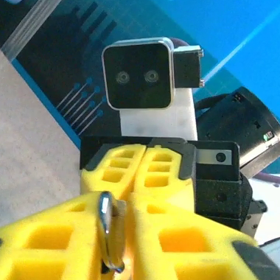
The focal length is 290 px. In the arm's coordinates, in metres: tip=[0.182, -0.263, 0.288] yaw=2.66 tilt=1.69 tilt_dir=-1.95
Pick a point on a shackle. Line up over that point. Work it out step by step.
Shackle: at (109, 227)
Going straight down, the gripper lands at: (115, 210)
Offset right in the picture ≈ -0.004 m
Offset up in the picture ≈ -0.012 m
Picture right, in the arm's axes = (cos(yaw), sin(yaw)) = (cos(2.66), sin(2.66)) = (-0.886, 0.463)
Picture up, in the arm's axes = (-sin(yaw), cos(yaw)) = (-0.463, -0.886)
Move = offset right × picture right + offset up × picture up = -0.004 × (-0.886, 0.463) + (-0.012) × (-0.463, -0.886) = (0.009, 0.009) m
Goal = tip + move = (0.182, -0.263) + (0.009, 0.009) = (0.191, -0.254) m
Length of the move = √(0.009² + 0.009²) = 0.013 m
Lined up before moving (within 0.02 m)? 0.013 < 0.02, so yes
